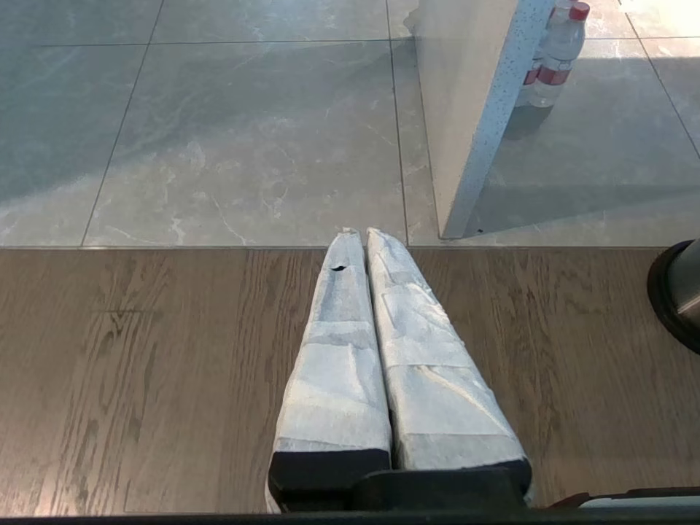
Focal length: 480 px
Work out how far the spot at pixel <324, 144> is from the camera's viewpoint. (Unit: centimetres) 101.7
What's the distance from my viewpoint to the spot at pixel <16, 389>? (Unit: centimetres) 71.4
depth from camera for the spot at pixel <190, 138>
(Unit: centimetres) 101.6
